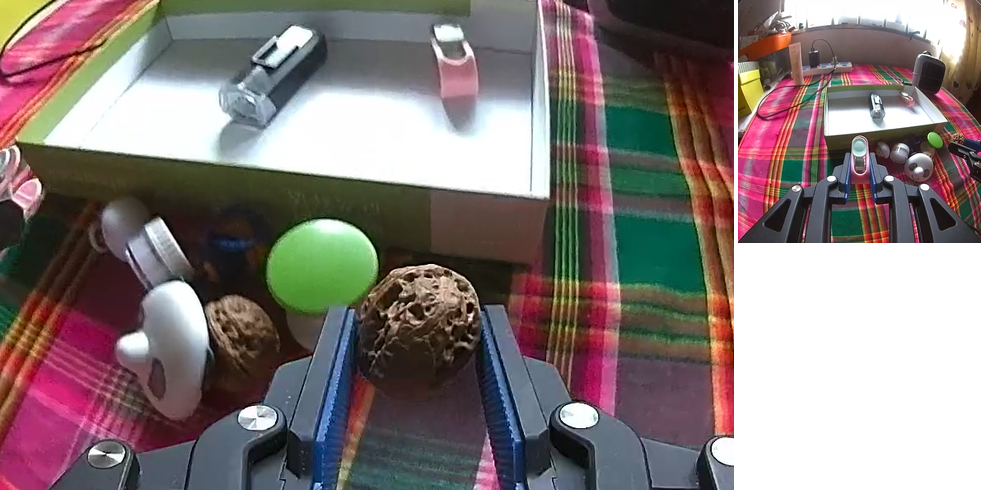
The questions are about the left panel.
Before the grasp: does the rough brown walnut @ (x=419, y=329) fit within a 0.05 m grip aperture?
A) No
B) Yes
B)
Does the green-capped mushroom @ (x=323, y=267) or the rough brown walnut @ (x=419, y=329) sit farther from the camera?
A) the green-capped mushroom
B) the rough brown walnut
A)
